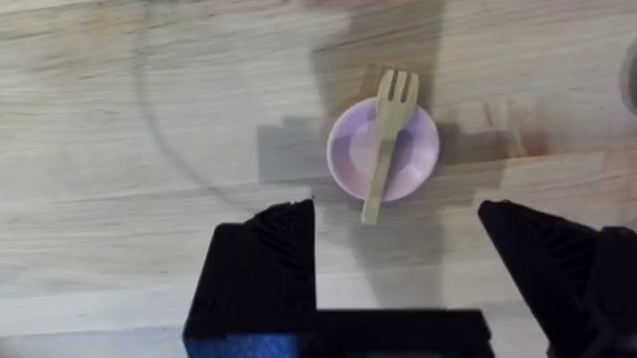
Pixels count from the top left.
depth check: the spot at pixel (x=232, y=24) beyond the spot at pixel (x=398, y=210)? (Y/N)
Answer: N
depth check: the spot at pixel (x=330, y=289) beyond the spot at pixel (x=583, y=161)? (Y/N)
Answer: Y
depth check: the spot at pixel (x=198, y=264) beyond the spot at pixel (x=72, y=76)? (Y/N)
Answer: Y
